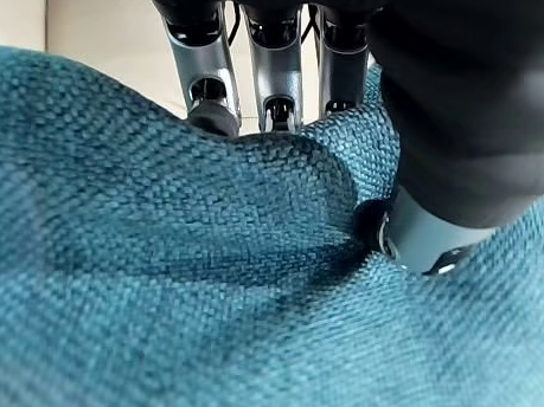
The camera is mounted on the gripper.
Out of the spot at pixel 4,383 and the spot at pixel 266,185, closest to the camera is the spot at pixel 4,383.
The estimated depth of the spot at pixel 204,387 from the camera is 8.3 centimetres.
The spot at pixel 200,373 appears at a camera distance of 8.4 centimetres.
